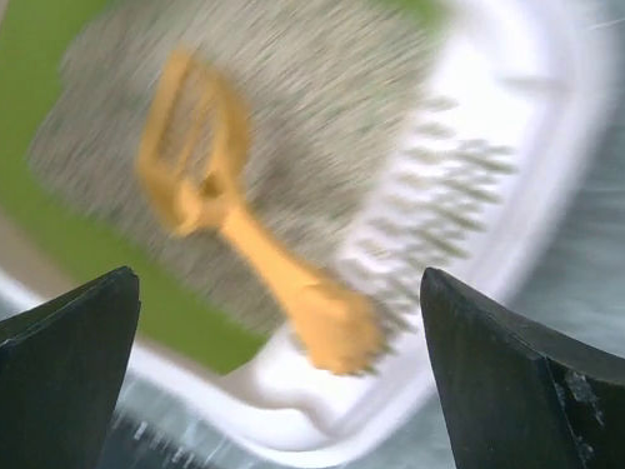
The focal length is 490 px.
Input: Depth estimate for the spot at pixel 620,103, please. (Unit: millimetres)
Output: 269
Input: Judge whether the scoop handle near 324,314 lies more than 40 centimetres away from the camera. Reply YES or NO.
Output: NO
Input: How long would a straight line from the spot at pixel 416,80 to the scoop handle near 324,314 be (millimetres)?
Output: 159
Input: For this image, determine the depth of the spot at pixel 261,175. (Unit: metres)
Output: 0.337
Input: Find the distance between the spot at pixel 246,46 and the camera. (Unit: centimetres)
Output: 32.4
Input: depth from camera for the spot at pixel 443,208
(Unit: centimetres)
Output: 22.1
